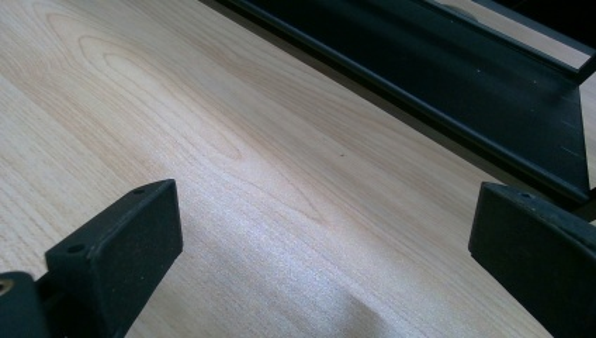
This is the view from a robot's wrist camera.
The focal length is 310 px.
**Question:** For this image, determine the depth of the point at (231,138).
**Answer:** 0.153 meters

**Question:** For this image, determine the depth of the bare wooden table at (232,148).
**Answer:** 0.149 meters

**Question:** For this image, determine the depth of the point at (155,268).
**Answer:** 0.077 meters

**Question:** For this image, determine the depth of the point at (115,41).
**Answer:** 0.181 meters

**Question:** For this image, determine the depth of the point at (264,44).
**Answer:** 0.220 meters

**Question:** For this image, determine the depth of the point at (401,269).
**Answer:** 0.128 meters

